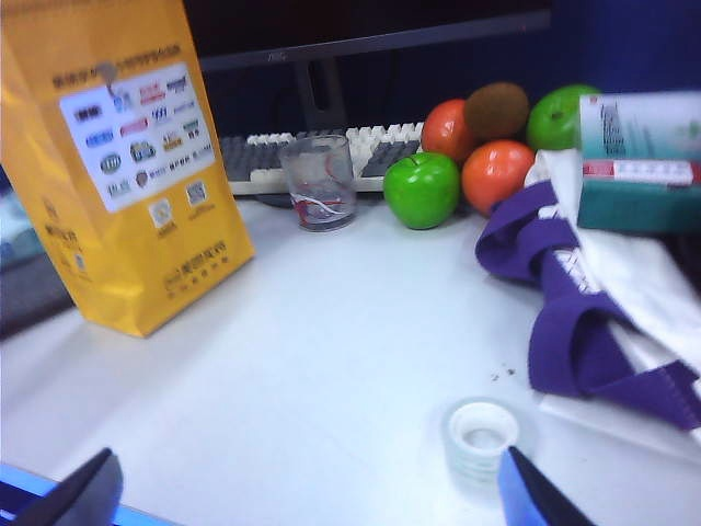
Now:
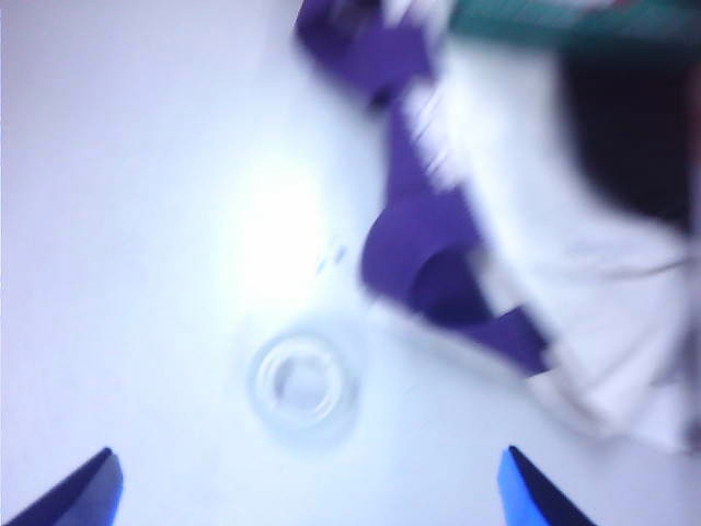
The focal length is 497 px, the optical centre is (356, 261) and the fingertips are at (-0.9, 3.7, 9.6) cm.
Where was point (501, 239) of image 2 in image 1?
[638, 317]
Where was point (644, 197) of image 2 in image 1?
out of view
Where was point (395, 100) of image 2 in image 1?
[548, 258]
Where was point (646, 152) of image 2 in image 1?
out of view
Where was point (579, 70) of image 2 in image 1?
[680, 244]
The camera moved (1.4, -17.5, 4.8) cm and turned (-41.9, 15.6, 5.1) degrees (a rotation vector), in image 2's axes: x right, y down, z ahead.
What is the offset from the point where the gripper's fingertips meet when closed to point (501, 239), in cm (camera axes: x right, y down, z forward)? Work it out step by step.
In image 1: (638, 317)
Lens distortion: small
With the camera's turn undone = (638, 317) rotated by (41.9, -15.6, -5.1) degrees = (503, -102)
Shift in y = -102 − 239 = -341 px
Pixels from centre = -102 − 261 = -363 px
Depth = (focal length × move down − pixels from centre × move ahead) / shift = (497 × (-17.5) − (-363) × 4.8) / (-341) = (-8697.5 − (-1742.4)) / (-341) = -6955.1 / (-341) = 20.4 cm
Right of the camera = (x − centre x) × depth / focal length = (501 − 356) × 20.4 / 497 = 6.0 cm
Down from the camera = (y − centre y) × depth / focal length = (239 − 261) × 20.4 / 497 = -0.9 cm
Offset = (right, down, depth) − fingertips = (6.0, -0.9, 20.4) − (-0.9, 3.7, 9.6) = (6.9, -4.6, 10.8) cm
Between the fingers? no
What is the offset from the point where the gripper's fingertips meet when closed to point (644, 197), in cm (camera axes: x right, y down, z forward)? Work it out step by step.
In image 1: out of view, so can't triangulate
Estimated depth ≈ 22.1 cm
Right of the camera = (x − centre x) × depth / focal length = (644 − 356) × 22.1 / 497 = 12.8 cm
Down from the camera = (y − centre y) × depth / focal length = (197 − 261) × 22.1 / 497 = -2.8 cm
Offset = (right, down, depth) − fingertips = (12.8, -2.8, 22.1) − (-0.9, 3.7, 9.6) = (13.7, -6.5, 12.5) cm
Between the fingers? no
